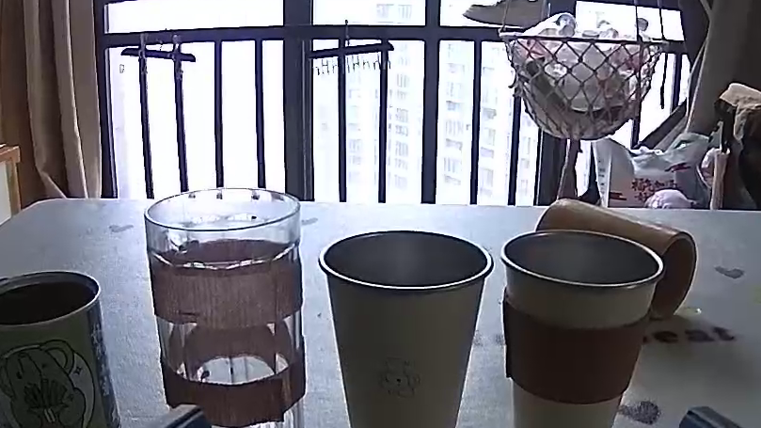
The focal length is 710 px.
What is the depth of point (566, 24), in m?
1.42
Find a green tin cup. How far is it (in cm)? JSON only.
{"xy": [43, 363], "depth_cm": 29.2}
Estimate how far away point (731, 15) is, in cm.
191.6
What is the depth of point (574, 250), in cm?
37.3
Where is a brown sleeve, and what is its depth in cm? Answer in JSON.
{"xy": [573, 340], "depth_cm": 32.0}
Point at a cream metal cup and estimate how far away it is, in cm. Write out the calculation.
Location: (404, 344)
Edge pixels: (339, 357), (475, 331)
Apparent size = √((475 − 339)² + (357 − 331)²) = 138 px
True size ≈ 6.4 cm
Depth = focal length × true size ÷ apparent size = 710 × 6.4 ÷ 138 = 32.9 cm
